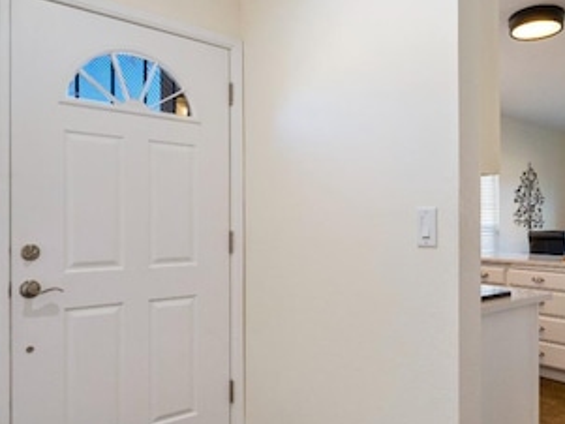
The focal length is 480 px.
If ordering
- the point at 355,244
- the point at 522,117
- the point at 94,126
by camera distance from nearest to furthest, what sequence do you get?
the point at 355,244 → the point at 94,126 → the point at 522,117

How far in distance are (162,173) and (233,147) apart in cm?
38

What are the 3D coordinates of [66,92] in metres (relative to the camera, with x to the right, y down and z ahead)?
(-0.85, -0.48, 2.08)

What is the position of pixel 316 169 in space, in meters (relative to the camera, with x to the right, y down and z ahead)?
(0.16, -0.18, 2.01)

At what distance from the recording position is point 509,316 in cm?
173

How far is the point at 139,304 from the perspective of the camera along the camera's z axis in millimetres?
2221

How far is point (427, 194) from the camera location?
4.92ft

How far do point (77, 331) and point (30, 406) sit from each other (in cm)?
31

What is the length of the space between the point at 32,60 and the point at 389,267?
1592 mm

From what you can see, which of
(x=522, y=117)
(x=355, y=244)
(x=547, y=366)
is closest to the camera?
(x=355, y=244)

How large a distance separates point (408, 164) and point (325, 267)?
60 cm

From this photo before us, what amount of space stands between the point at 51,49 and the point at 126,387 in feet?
4.73

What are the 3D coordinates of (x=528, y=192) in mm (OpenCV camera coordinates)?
(3189, -253, 5779)

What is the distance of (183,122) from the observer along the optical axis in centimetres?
233

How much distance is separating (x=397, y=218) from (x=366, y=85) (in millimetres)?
518

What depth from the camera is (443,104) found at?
4.72 ft

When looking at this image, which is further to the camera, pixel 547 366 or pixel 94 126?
pixel 547 366

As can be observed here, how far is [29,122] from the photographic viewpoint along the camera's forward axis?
2.00 meters

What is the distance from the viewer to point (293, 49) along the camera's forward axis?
2.15m

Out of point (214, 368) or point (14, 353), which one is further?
point (214, 368)

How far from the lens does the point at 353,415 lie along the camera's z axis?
1.81m

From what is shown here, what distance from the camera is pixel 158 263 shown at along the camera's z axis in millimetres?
2271

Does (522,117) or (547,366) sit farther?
(522,117)
